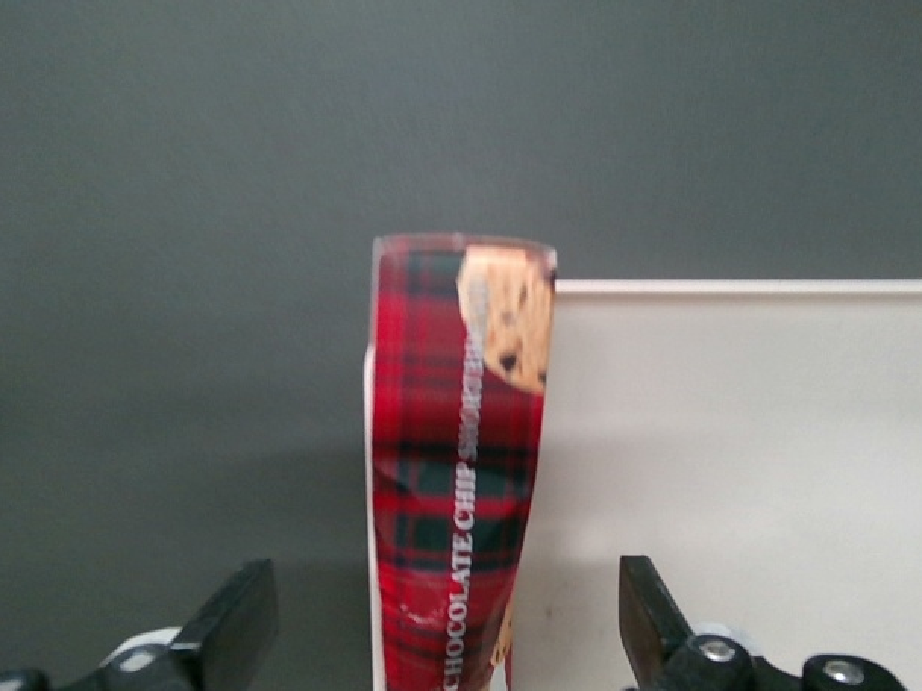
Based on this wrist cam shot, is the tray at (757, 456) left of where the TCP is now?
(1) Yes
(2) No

2

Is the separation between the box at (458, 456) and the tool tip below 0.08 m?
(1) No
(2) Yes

2

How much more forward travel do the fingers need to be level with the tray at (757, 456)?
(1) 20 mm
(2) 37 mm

2

